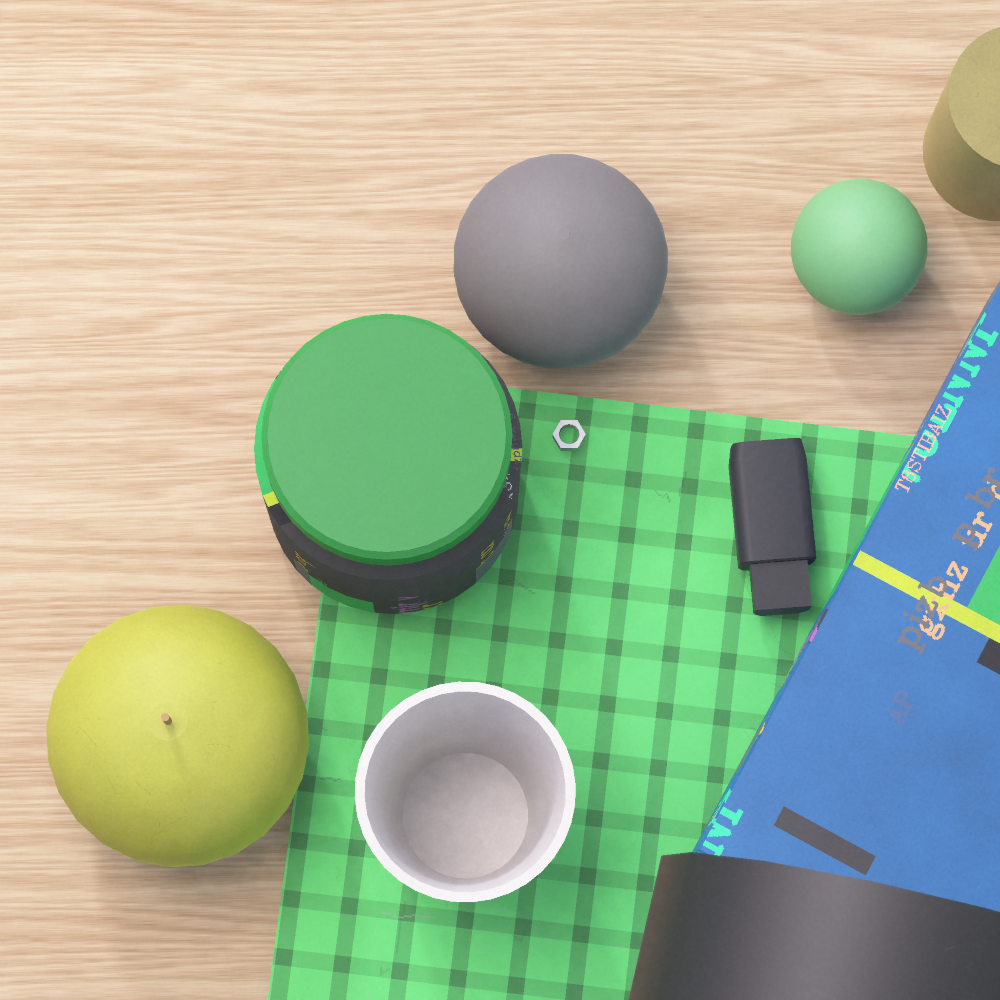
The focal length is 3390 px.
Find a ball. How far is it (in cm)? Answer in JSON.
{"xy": [560, 261], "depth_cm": 108.0}
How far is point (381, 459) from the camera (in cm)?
103.9
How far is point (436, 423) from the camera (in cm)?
104.1
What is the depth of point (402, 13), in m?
1.17
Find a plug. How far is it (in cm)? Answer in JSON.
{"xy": [773, 522], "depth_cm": 111.7}
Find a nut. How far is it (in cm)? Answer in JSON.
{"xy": [564, 425], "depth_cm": 113.4}
